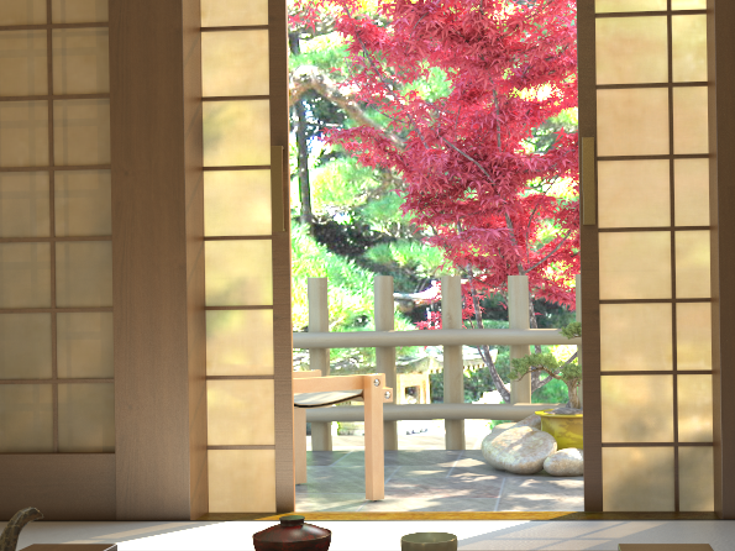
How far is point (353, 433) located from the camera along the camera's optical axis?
994 cm

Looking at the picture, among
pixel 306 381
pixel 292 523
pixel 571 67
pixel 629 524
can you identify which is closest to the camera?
pixel 292 523

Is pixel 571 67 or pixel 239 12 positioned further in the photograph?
pixel 571 67

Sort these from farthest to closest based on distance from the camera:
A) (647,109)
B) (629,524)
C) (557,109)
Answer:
1. (557,109)
2. (647,109)
3. (629,524)

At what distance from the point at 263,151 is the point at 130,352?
85 centimetres

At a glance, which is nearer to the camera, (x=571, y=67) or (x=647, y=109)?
(x=647, y=109)

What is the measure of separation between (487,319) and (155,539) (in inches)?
266

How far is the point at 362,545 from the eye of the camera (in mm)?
3252

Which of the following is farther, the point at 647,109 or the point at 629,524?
the point at 647,109

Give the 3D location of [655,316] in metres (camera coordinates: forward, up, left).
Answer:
(3.73, -0.14, -1.00)

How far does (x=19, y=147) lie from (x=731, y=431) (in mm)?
2652

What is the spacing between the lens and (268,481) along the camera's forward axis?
3.94m

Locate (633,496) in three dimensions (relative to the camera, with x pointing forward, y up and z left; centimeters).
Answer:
(373, -77, -92)

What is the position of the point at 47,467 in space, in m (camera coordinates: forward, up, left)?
(3.91, -0.67, 1.11)

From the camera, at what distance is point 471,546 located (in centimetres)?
318

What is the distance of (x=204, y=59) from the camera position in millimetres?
4034

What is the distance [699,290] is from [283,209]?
58.4 inches

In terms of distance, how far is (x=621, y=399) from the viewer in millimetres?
3744

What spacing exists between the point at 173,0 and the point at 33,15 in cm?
54

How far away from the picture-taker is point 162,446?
3799 mm

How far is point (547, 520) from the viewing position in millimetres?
3539

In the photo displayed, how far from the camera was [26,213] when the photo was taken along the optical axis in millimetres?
4008

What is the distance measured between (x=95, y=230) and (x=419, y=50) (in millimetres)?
2895
